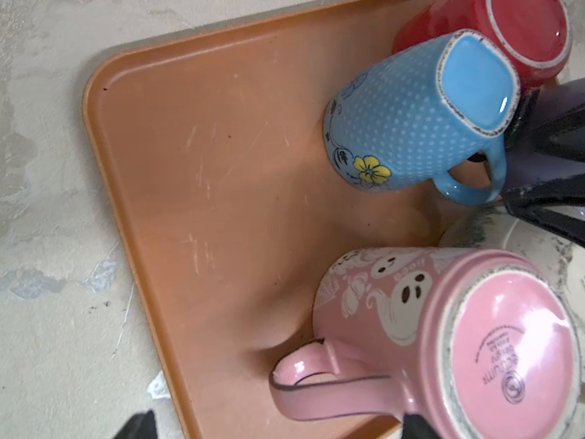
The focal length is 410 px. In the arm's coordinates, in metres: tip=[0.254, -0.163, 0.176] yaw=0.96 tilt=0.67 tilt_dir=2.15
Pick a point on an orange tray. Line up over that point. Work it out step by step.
Orange tray: at (239, 215)
Spot straight below the gripper: (197, 297)
Offset right in the image: about 0.026 m
Offset up in the image: about 0.047 m
Image right, in the arm's axes = (cos(yaw), sin(yaw)) = (cos(0.96), sin(0.96)) = (0.574, 0.819)
Image up, in the arm's axes = (-sin(yaw), cos(yaw)) = (-0.819, 0.574)
Move = offset right * image right + offset up * image up = 0.026 * (0.574, 0.819) + 0.047 * (-0.819, 0.574) = (-0.024, 0.048) m
New position = tip + move = (0.254, -0.163) + (-0.024, 0.048) = (0.230, -0.115) m
Length of the move = sqrt((-0.024)^2 + 0.048^2) = 0.054 m
Already lined up (within 0.02 m)? 0.054 >= 0.02, so no
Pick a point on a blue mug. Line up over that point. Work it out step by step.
Blue mug: at (424, 109)
Spot straight below the gripper: (197, 297)
Offset right in the image: about 0.104 m
Offset up in the image: about 0.094 m
Image right, in the arm's axes = (cos(yaw), sin(yaw)) = (cos(0.96), sin(0.96)) = (0.574, 0.819)
Image up, in the arm's axes = (-sin(yaw), cos(yaw)) = (-0.819, 0.574)
Move = offset right * image right + offset up * image up = 0.104 * (0.574, 0.819) + 0.094 * (-0.819, 0.574) = (-0.017, 0.139) m
New position = tip + move = (0.254, -0.163) + (-0.017, 0.139) = (0.237, -0.024) m
Length of the move = sqrt((-0.017)^2 + 0.139^2) = 0.140 m
Already lined up (within 0.02 m)? 0.140 >= 0.02, so no
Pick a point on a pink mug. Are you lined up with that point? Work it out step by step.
Pink mug: at (444, 331)
Spot straight below the gripper: (197, 297)
Offset right in the image: about 0.086 m
Offset up in the image: about -0.001 m
Image right, in the arm's axes = (cos(yaw), sin(yaw)) = (cos(0.96), sin(0.96)) = (0.574, 0.819)
Image up, in the arm's axes = (-sin(yaw), cos(yaw)) = (-0.819, 0.574)
Move = offset right * image right + offset up * image up = 0.086 * (0.574, 0.819) + (-0.001) * (-0.819, 0.574) = (0.050, 0.070) m
New position = tip + move = (0.254, -0.163) + (0.050, 0.070) = (0.304, -0.093) m
Length of the move = sqrt(0.050^2 + 0.070^2) = 0.086 m
Lined up (within 0.02 m)? 0.086 >= 0.02, so no
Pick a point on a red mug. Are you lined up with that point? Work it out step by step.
Red mug: at (504, 1)
Spot straight below the gripper: (197, 297)
Offset right in the image: about 0.180 m
Offset up in the image: about 0.170 m
Image right, in the arm's axes = (cos(yaw), sin(yaw)) = (cos(0.96), sin(0.96)) = (0.574, 0.819)
Image up, in the arm's axes = (-sin(yaw), cos(yaw)) = (-0.819, 0.574)
Move = offset right * image right + offset up * image up = 0.180 * (0.574, 0.819) + 0.170 * (-0.819, 0.574) = (-0.036, 0.245) m
New position = tip + move = (0.254, -0.163) + (-0.036, 0.245) = (0.218, 0.082) m
Length of the move = sqrt((-0.036)^2 + 0.245^2) = 0.248 m
Lined up (within 0.02 m)? 0.248 >= 0.02, so no
